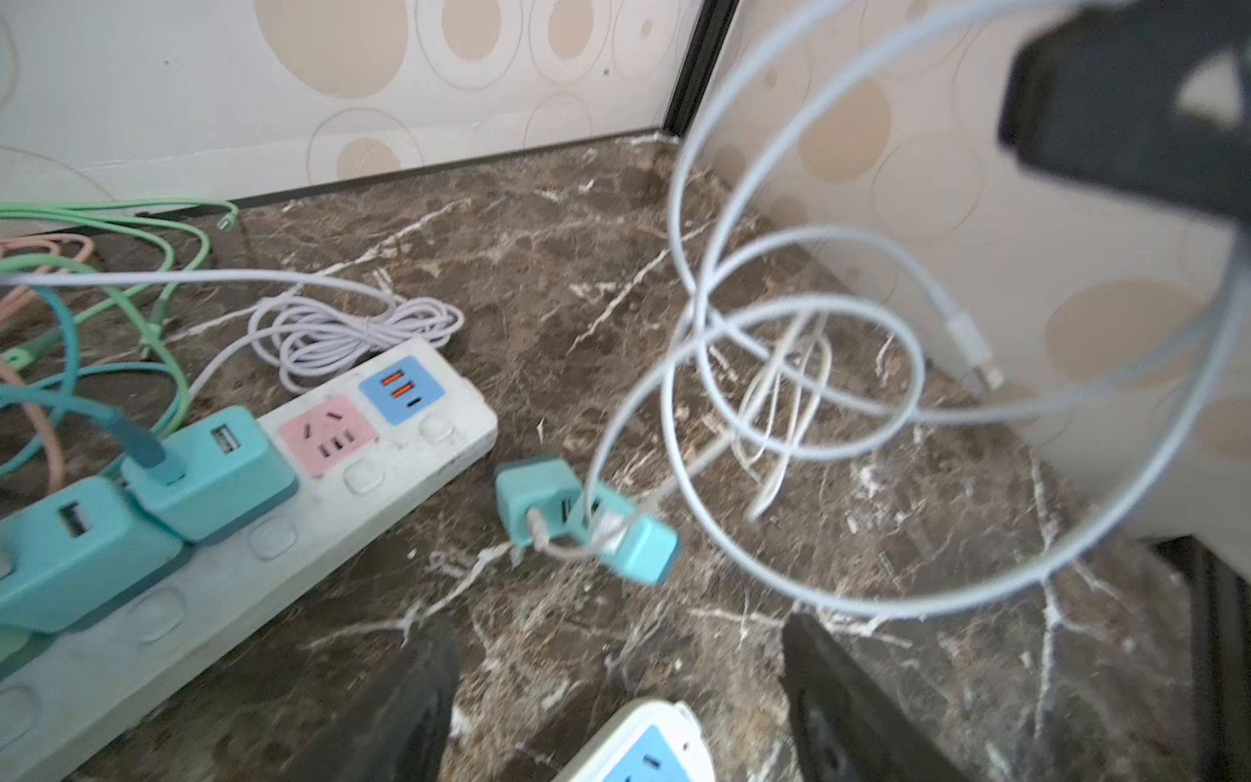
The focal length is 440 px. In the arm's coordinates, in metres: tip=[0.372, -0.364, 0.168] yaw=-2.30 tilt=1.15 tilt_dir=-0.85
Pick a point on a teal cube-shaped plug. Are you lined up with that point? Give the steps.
Teal cube-shaped plug: pixel (236, 481)
Going straight down, the gripper lands at: (538, 703)
Error right in the image ≈ -0.133 m
Error up in the image ≈ 0.060 m
Image right, in the arm's axes = (cos(yaw), sin(yaw)) = (cos(-2.30), sin(-2.30)) = (-0.666, -0.746)
Image up, in the arm's axes = (-sin(yaw), cos(yaw)) = (0.746, -0.666)
Move = error right * image right + error up * image up = -0.133 * (-0.666, -0.746) + 0.060 * (0.746, -0.666) = (0.133, 0.059) m
Goal = tip + move = (0.372, -0.364) + (0.133, 0.059) = (0.505, -0.305) m
Distance to move = sqrt(0.133^2 + 0.059^2) = 0.145 m
Lined up (within 0.02 m)? 0.145 >= 0.02, so no
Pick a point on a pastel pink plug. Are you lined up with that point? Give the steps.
Pastel pink plug: pixel (332, 430)
Going straight down, the gripper lands at: (538, 703)
Error right in the image ≈ -0.123 m
Error up in the image ≈ 0.106 m
Image right, in the arm's axes = (cos(yaw), sin(yaw)) = (cos(-2.30), sin(-2.30)) = (-0.666, -0.746)
Image up, in the arm's axes = (-sin(yaw), cos(yaw)) = (0.746, -0.666)
Move = error right * image right + error up * image up = -0.123 * (-0.666, -0.746) + 0.106 * (0.746, -0.666) = (0.161, 0.021) m
Goal = tip + move = (0.372, -0.364) + (0.161, 0.021) = (0.533, -0.343) m
Distance to move = sqrt(0.161^2 + 0.021^2) = 0.162 m
Lined up (within 0.02 m)? 0.162 >= 0.02, so no
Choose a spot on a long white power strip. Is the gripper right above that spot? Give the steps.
Long white power strip: pixel (106, 672)
Going straight down, the gripper lands at: (538, 703)
Error right in the image ≈ -0.161 m
Error up in the image ≈ 0.003 m
Image right, in the arm's axes = (cos(yaw), sin(yaw)) = (cos(-2.30), sin(-2.30)) = (-0.666, -0.746)
Image up, in the arm's axes = (-sin(yaw), cos(yaw)) = (0.746, -0.666)
Move = error right * image right + error up * image up = -0.161 * (-0.666, -0.746) + 0.003 * (0.746, -0.666) = (0.109, 0.118) m
Goal = tip + move = (0.372, -0.364) + (0.109, 0.118) = (0.481, -0.246) m
Distance to move = sqrt(0.109^2 + 0.118^2) = 0.161 m
Lined up (within 0.02 m)? 0.161 >= 0.02, so no
